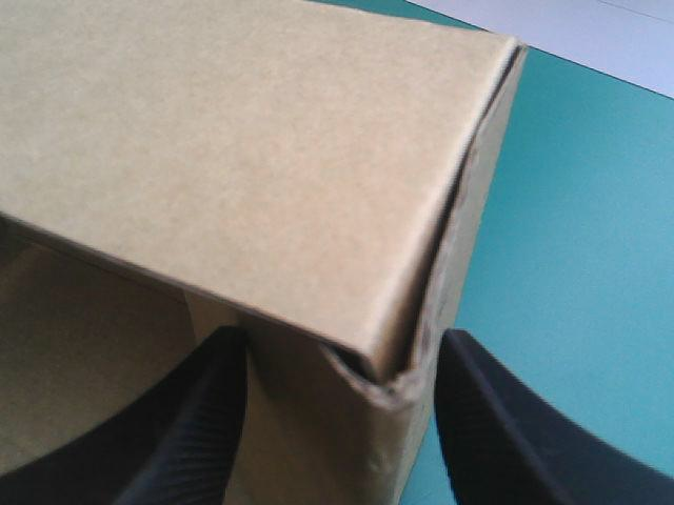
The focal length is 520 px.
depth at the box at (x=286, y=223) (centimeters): 9.9
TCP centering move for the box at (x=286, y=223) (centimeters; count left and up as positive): +1.1, +3.9
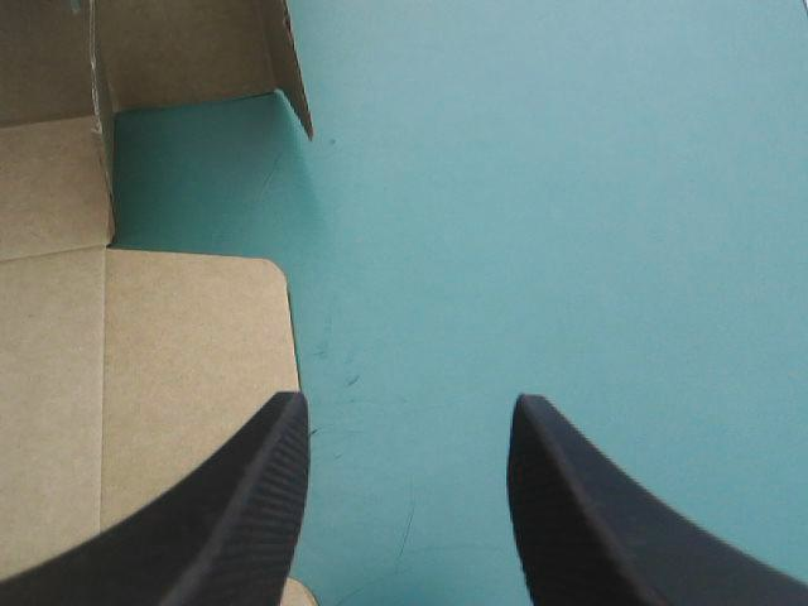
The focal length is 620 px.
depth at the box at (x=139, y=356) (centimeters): 32.1
